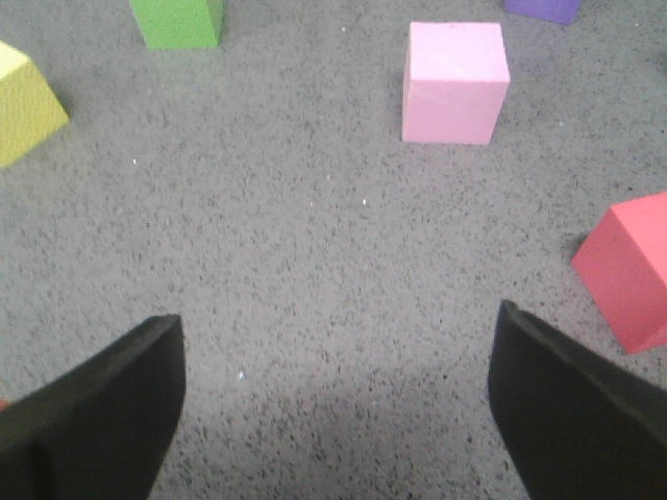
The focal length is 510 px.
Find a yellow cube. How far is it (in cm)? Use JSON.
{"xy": [23, 102], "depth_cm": 35.8}
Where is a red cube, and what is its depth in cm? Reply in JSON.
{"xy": [627, 269], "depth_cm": 26.4}
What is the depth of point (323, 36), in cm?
44.5
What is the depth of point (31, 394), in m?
0.073
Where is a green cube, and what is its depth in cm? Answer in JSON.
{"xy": [178, 21], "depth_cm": 42.0}
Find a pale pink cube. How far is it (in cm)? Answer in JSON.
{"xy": [455, 82], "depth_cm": 32.5}
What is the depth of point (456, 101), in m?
0.338
